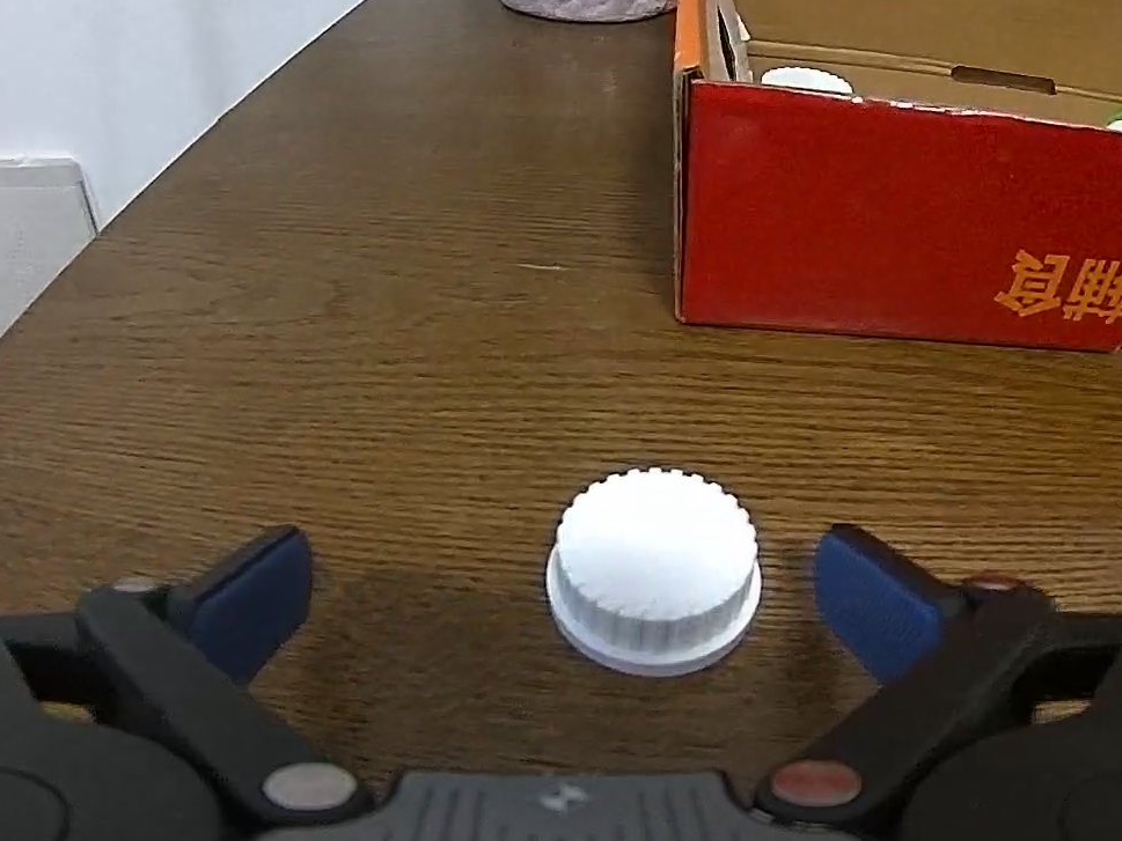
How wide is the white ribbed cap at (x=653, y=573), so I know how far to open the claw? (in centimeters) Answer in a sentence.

To grasp the white ribbed cap at (x=653, y=573), the gripper must open about 3.9 cm.

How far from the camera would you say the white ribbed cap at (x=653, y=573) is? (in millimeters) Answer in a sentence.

Relative to the camera, the white ribbed cap at (x=653, y=573) sits at a depth of 148 mm.

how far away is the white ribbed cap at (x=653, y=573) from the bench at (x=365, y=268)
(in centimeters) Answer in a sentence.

The distance separating the bench at (x=365, y=268) and the white ribbed cap at (x=653, y=573) is roughly 14.7 cm.

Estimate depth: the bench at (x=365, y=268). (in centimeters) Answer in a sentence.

From the lens, the bench at (x=365, y=268) is about 25.8 cm away.

